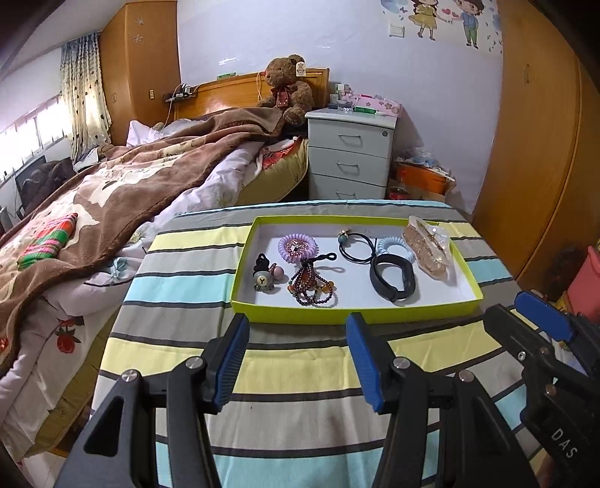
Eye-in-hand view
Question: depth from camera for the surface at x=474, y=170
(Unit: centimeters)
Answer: The distance from the camera to the surface at x=474, y=170 is 102.8 cm.

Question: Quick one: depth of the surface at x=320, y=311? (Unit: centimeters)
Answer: In camera coordinates, the surface at x=320, y=311 has a depth of 20.2 cm.

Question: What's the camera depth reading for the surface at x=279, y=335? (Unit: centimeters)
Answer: The distance from the camera to the surface at x=279, y=335 is 21.6 cm.

